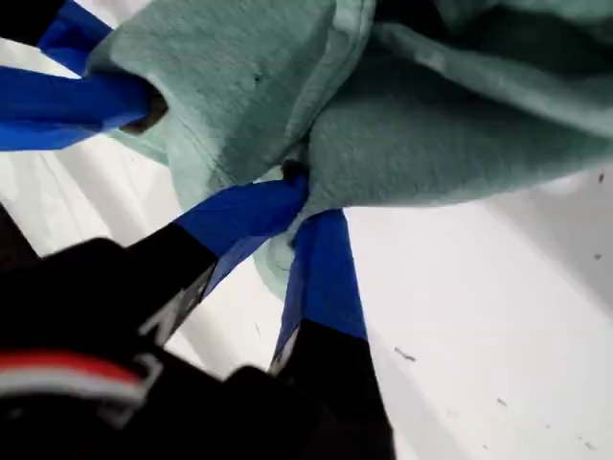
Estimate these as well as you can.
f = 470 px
Estimate the distance between the camera and the spot at pixel (430, 217).
1. 22 centimeters
2. 10 centimeters
1.
Is the spot at pixel (137, 223) more distant from the camera than 20 centimeters?
1. Yes
2. No
1.
What is the depth value of the spot at pixel (376, 266)?
1. 17 centimeters
2. 25 centimeters
2.
